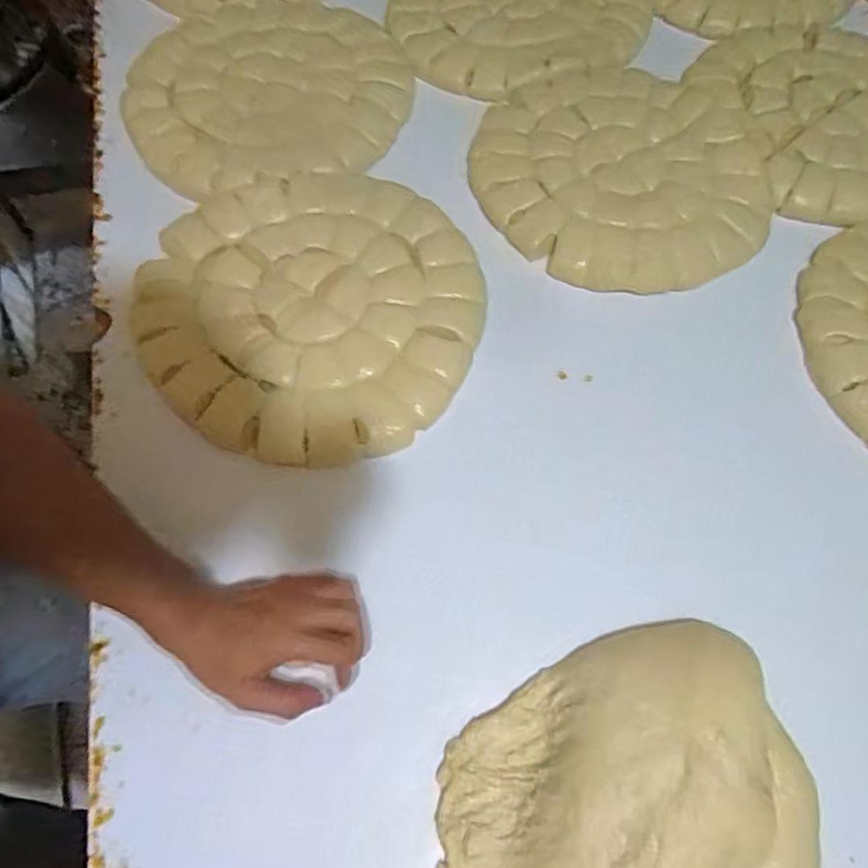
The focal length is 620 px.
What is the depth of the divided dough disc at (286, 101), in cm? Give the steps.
Endpoints: (122, 120), (411, 68)
True span ≈ 33.6 cm
Span in pixels = √((411 − 122)² + (120 − 68)²) = 294 px
Depth = focal length × true span ÷ span in pixels = 620 × 33.6 ÷ 294 = 70.9 cm
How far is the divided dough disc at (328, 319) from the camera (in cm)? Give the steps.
Endpoints: (128, 319), (485, 319)
True span ≈ 35.0 cm
Span in pixels = 485 − 128 = 357 px
Depth = focal length × true span ÷ span in pixels = 620 × 35.0 ÷ 357 = 60.8 cm
